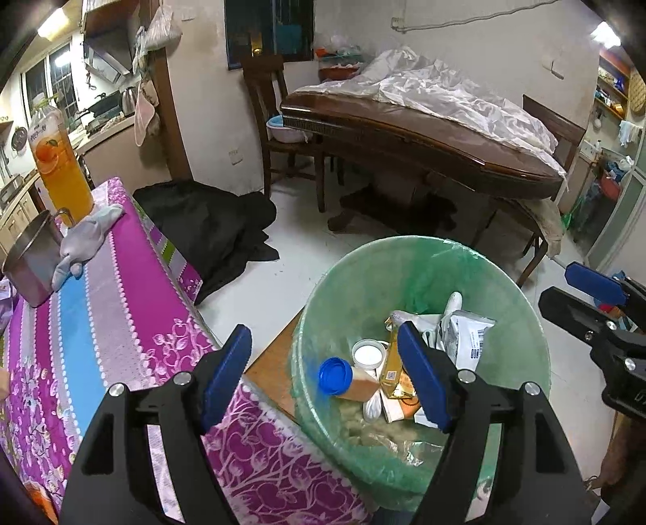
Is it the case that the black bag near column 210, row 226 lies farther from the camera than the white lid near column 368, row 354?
yep
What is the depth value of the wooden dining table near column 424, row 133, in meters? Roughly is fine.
It's roughly 0.46 m from the lens.
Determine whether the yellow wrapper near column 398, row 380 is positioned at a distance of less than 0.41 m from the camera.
yep
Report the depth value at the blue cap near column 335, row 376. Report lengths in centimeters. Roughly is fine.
Approximately 24 cm.
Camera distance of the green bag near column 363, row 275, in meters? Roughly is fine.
0.26 m, roughly.
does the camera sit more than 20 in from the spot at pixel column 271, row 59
yep
